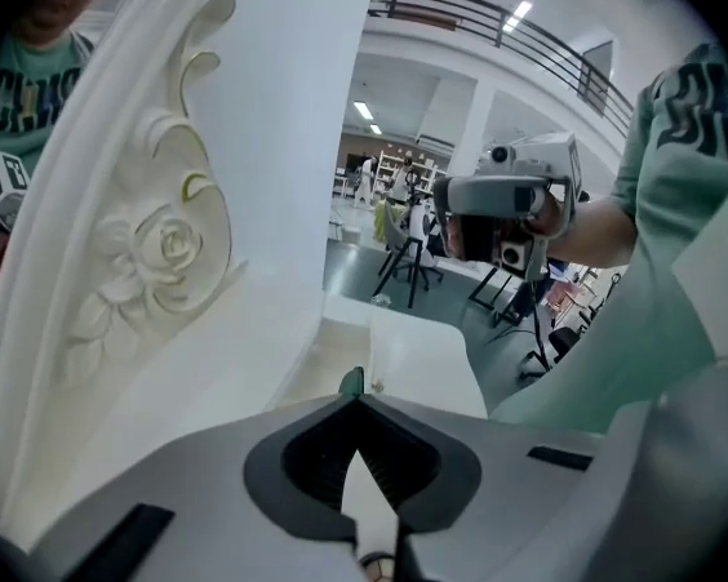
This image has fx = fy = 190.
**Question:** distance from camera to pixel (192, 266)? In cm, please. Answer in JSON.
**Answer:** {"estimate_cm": 16.2}

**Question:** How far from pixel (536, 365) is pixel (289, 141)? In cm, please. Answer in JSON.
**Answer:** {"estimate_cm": 212.5}

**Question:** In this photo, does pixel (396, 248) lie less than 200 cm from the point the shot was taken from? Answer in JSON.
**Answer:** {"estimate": true}

